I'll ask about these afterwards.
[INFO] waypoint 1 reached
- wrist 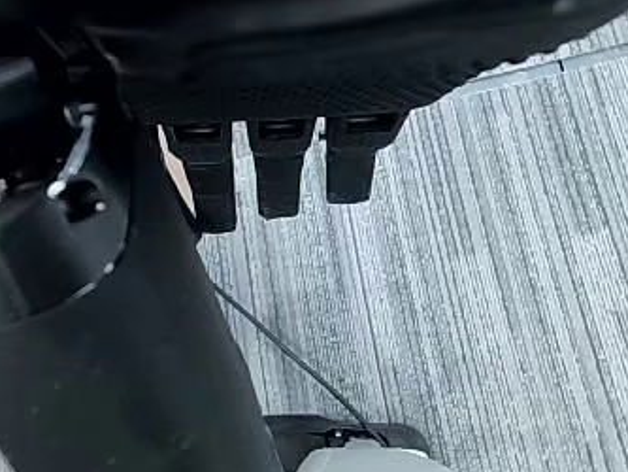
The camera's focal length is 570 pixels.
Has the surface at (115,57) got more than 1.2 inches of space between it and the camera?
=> Yes
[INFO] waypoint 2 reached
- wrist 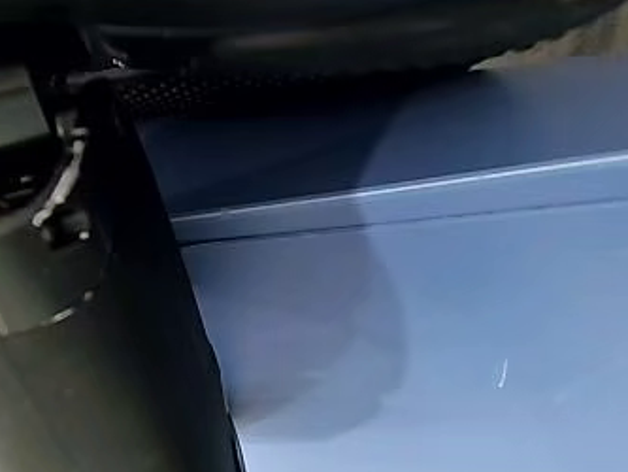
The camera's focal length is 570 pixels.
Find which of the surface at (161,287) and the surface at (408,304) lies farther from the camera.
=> The surface at (408,304)
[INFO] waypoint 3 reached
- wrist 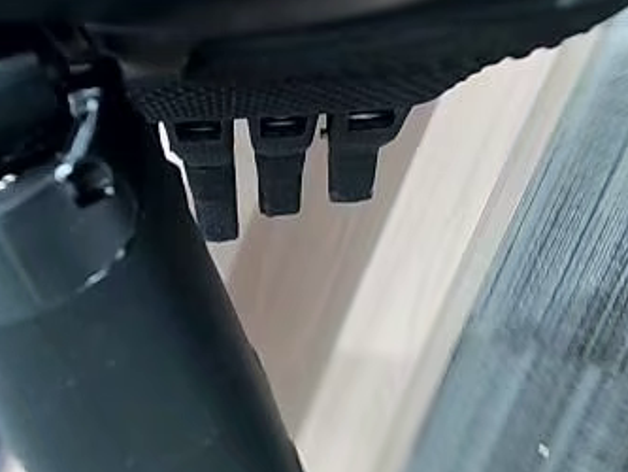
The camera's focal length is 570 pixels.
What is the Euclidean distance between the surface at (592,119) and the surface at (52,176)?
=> 28.1 inches
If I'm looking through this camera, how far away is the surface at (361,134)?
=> 5.0 inches
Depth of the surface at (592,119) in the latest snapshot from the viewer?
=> 27.0 inches
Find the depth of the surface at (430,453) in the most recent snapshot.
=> 27.8 inches
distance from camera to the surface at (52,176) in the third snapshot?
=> 2.2 inches
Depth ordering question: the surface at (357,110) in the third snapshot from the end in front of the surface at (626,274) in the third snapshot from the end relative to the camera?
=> Yes
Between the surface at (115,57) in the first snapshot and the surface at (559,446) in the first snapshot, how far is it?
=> 24.7 inches
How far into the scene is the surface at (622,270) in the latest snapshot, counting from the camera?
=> 25.0 inches
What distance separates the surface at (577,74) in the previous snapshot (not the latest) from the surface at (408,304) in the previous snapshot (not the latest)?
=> 1.7 inches
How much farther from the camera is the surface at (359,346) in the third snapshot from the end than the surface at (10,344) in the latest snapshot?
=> 22.3 inches
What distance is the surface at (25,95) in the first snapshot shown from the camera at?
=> 2.3 inches
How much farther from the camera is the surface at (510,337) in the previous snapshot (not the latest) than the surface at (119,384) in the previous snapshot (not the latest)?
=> 1.4 inches
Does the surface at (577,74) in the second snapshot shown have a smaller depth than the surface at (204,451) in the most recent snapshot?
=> No
